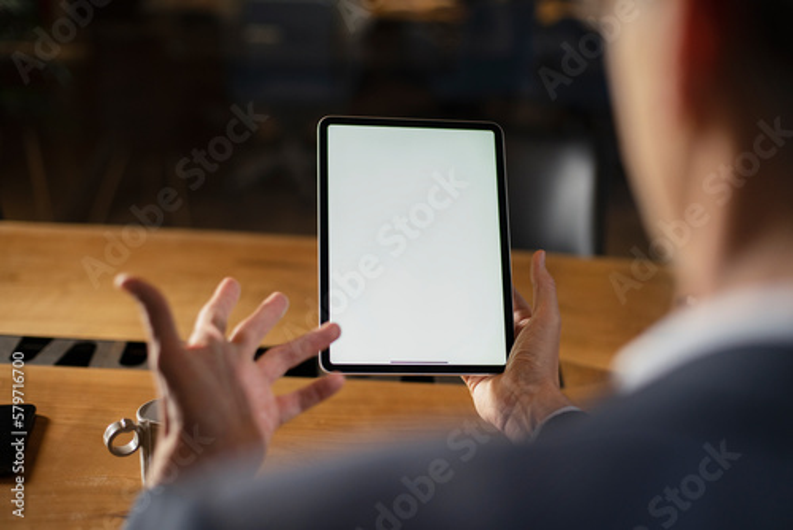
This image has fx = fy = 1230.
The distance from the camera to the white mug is four feet.
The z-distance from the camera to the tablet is four feet.
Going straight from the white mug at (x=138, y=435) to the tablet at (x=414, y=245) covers one foot.
